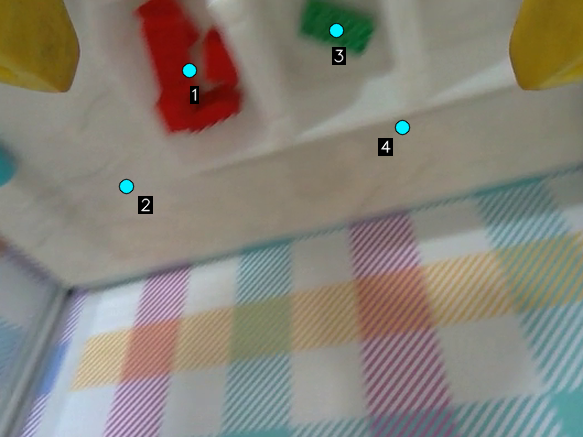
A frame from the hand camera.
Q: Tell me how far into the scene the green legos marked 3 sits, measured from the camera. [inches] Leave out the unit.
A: 15.2
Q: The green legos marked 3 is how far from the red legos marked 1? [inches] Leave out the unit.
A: 5.4
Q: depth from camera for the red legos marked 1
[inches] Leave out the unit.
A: 15.6
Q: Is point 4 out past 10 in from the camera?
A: Yes.
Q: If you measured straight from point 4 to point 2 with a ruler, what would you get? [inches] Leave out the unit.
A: 13.9
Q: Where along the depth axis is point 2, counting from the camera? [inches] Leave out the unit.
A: 22.2
